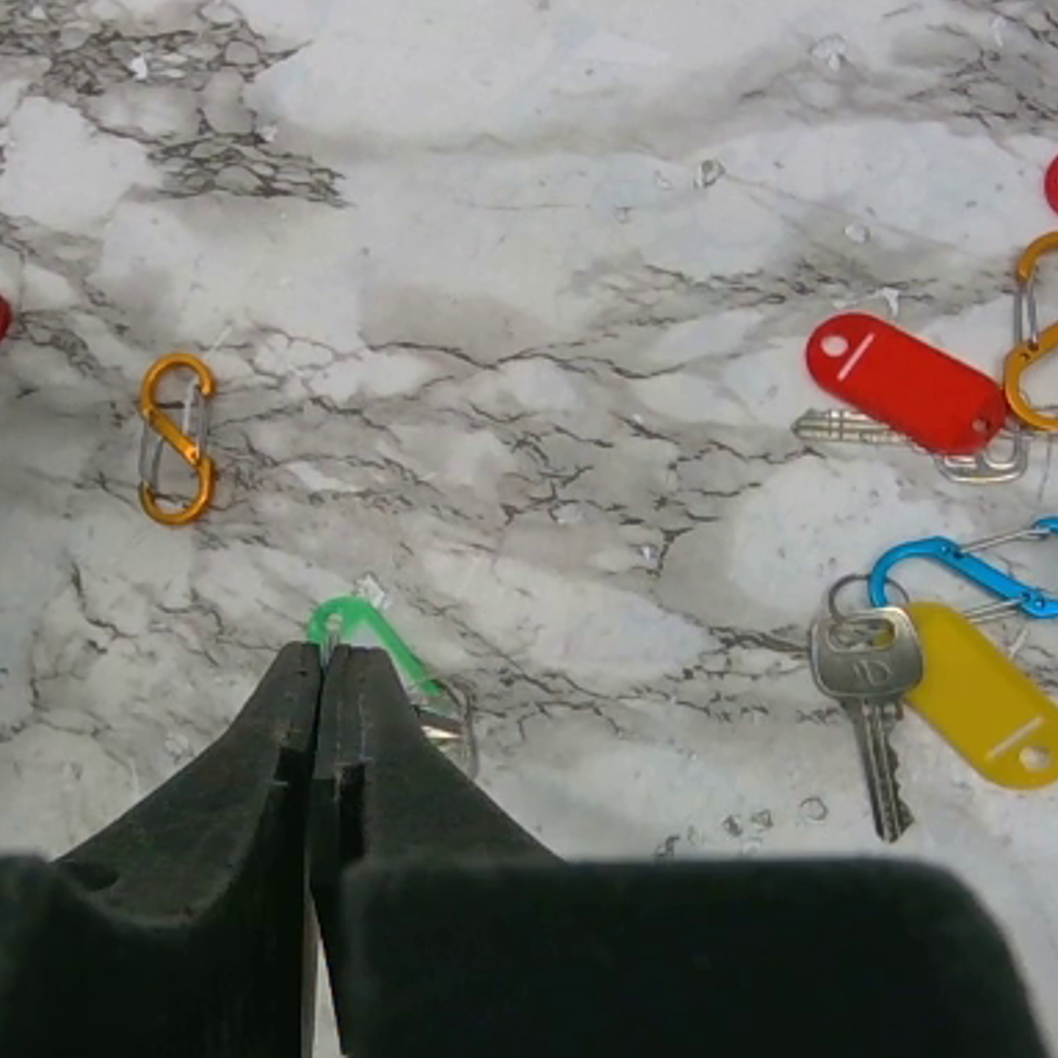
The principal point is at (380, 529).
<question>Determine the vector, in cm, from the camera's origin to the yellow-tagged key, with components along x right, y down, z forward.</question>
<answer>(13.3, 3.7, 24.2)</answer>
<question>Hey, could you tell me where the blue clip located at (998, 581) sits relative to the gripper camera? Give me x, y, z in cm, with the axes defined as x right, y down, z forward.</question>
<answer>(14.1, 1.2, 24.7)</answer>
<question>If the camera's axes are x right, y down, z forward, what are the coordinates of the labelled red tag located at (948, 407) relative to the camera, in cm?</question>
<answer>(13.5, -2.9, 25.8)</answer>
